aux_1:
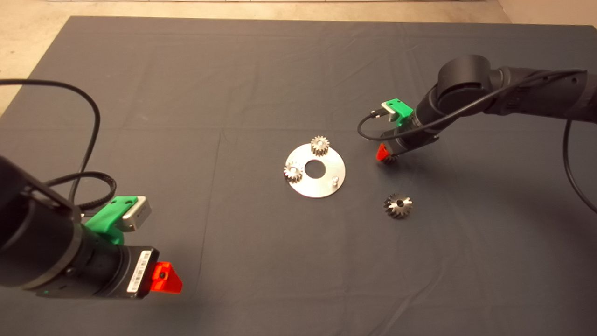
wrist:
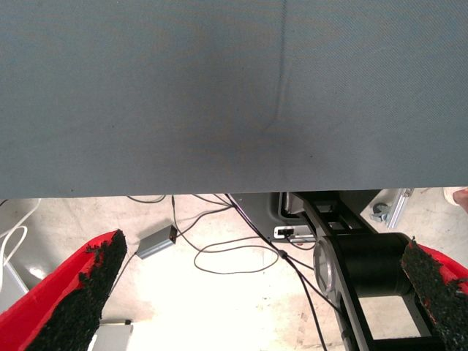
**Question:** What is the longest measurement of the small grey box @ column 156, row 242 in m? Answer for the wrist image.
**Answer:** Probably 0.22 metres.

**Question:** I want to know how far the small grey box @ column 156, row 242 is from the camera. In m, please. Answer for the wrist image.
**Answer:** Estimated at 1.35 metres.

